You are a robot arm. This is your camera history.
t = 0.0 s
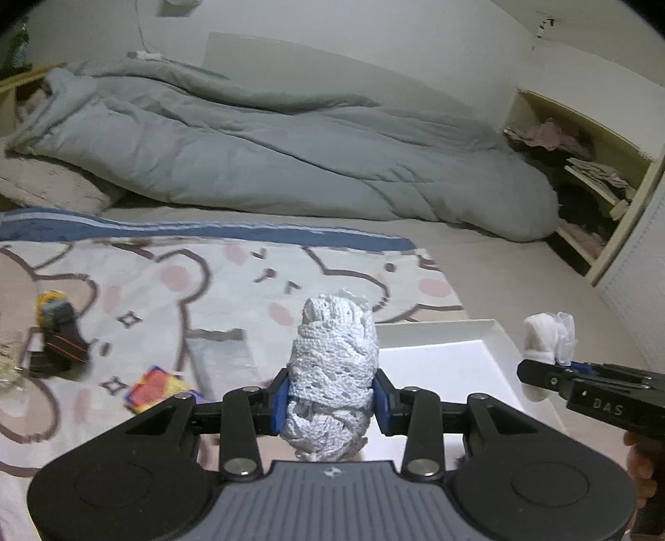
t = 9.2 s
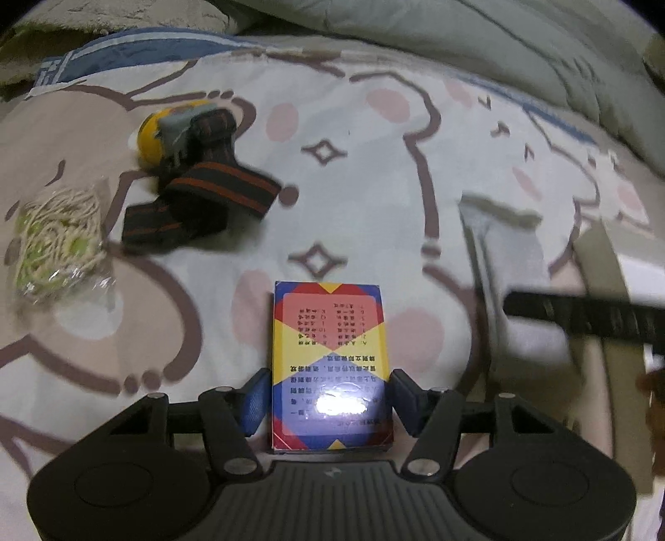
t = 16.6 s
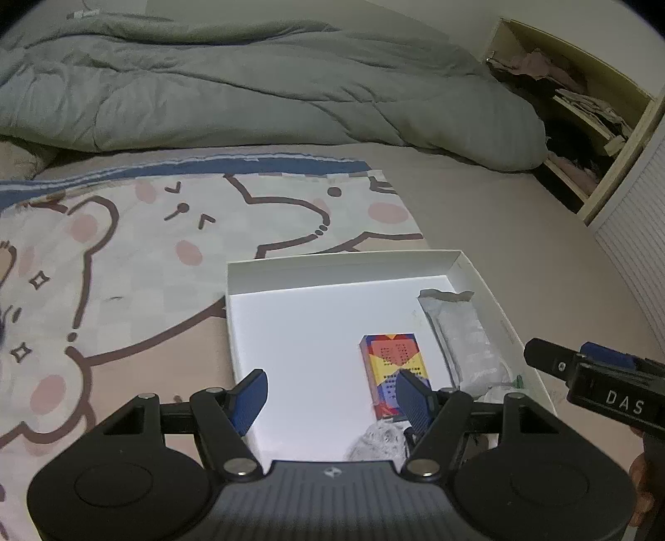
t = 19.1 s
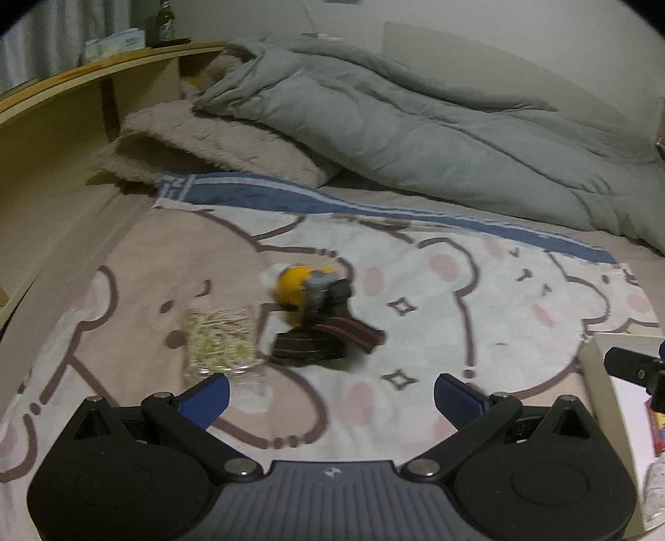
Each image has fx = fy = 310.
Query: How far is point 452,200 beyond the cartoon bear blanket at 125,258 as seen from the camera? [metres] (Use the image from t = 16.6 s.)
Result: That's about 0.318 metres.
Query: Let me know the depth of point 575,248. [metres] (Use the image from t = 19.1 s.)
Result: I'd estimate 0.505 metres.
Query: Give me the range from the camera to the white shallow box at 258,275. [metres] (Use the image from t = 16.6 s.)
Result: 0.330 metres from the camera.
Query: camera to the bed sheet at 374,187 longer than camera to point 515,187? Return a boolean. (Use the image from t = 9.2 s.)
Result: false
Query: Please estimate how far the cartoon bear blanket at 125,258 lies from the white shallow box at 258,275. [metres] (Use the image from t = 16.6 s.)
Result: It comes to 0.177 metres.
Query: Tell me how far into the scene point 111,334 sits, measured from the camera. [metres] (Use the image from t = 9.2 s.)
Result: Somewhere near 0.156 metres.
